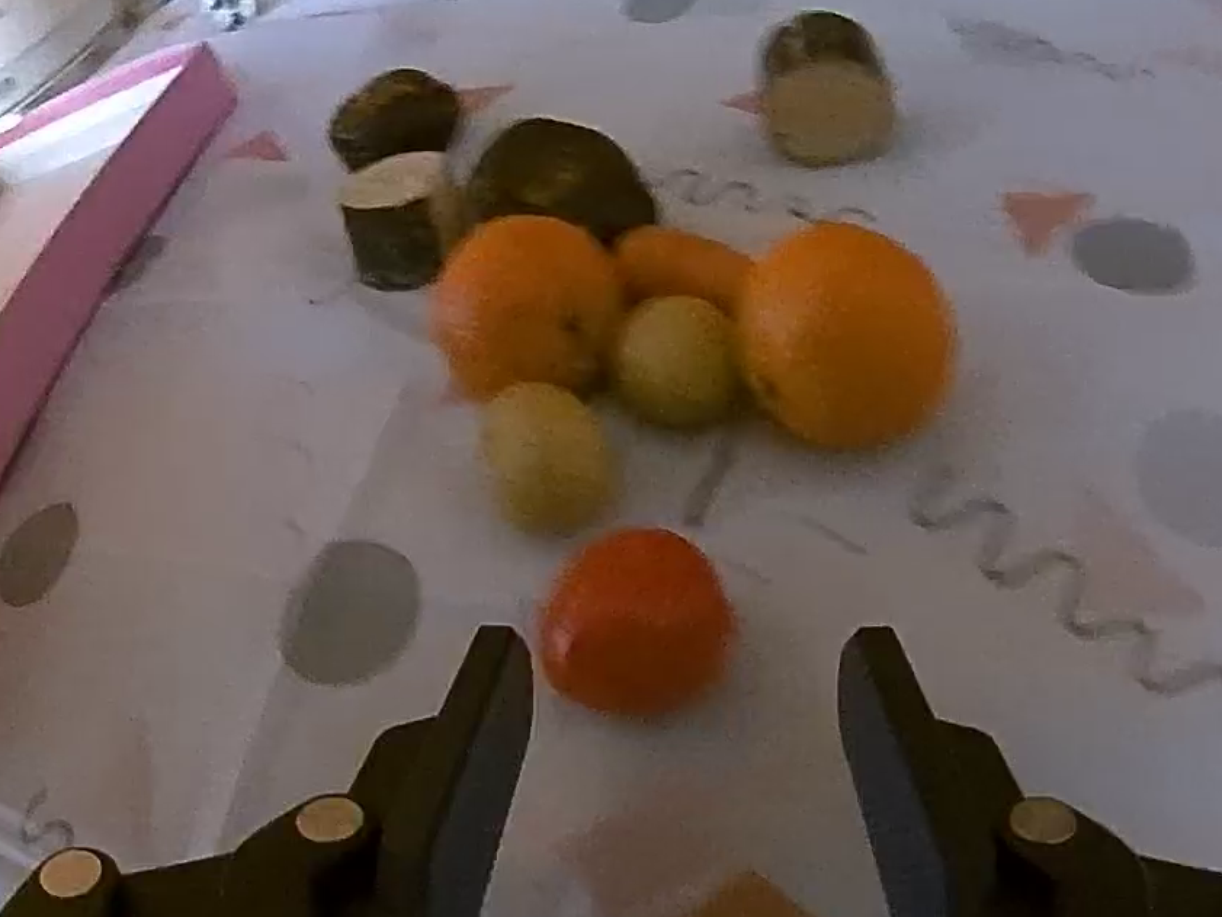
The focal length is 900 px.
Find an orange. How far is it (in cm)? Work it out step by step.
Location: (843, 330)
Endpoints: (812, 443), (879, 234)
Apparent span = sqrt((879 - 812)**2 + (443 - 234)**2) = 219 px
Actual span ~ 3.8 cm
Depth = focal length * actual span / apparent span = 900 * 3.8 / 219 = 15.6 cm
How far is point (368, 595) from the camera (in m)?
0.161
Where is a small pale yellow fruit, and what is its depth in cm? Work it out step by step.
Location: (544, 441)
Endpoints: (527, 383), (567, 530)
Apparent span = sqrt((567 - 527)**2 + (530 - 383)**2) = 152 px
Actual span ~ 2.8 cm
Depth = focal length * actual span / apparent span = 900 * 2.8 / 152 = 16.6 cm
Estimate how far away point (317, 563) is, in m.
0.169
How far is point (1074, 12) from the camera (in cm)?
26.0
